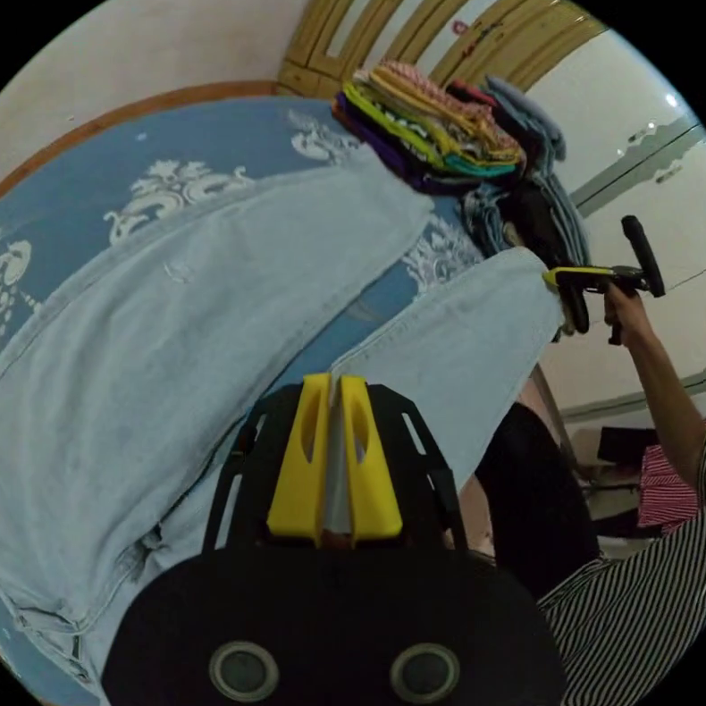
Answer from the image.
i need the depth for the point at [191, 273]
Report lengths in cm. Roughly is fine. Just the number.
30

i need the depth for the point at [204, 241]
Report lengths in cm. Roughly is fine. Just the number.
32

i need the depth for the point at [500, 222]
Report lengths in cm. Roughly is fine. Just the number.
57

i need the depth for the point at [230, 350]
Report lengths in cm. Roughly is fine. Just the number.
28

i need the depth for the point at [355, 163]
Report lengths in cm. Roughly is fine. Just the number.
55

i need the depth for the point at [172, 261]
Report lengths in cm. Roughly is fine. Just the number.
29

